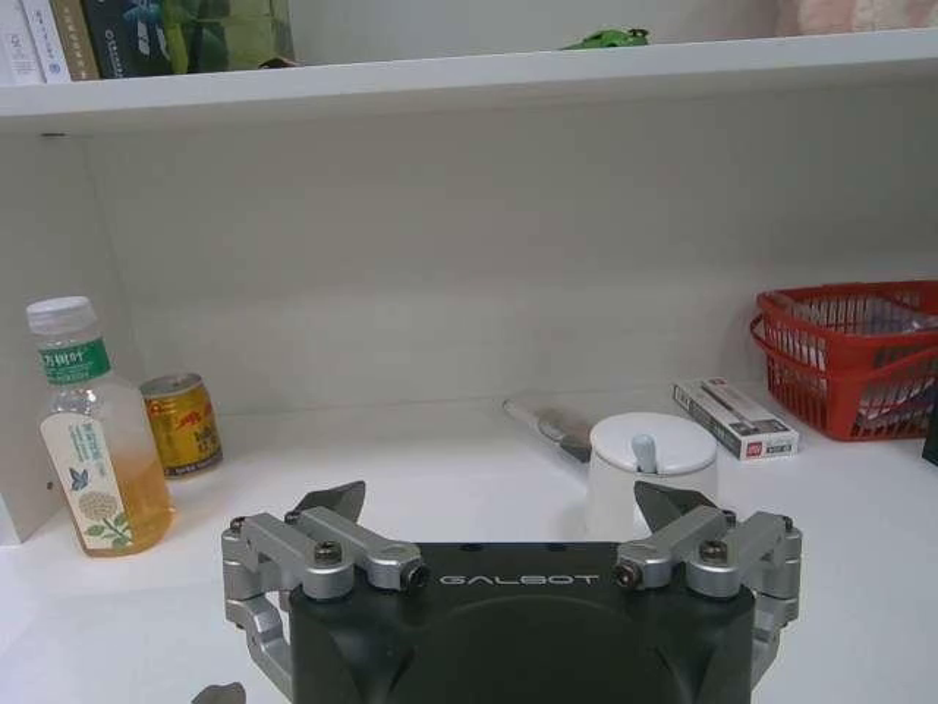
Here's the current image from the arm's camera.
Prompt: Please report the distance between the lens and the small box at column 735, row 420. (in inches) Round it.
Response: about 22 inches

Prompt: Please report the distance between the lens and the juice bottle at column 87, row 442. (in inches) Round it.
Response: about 17 inches

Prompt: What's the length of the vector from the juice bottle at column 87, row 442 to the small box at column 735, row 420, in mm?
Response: about 566 millimeters

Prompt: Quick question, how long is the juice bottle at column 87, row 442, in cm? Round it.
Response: about 21 centimeters

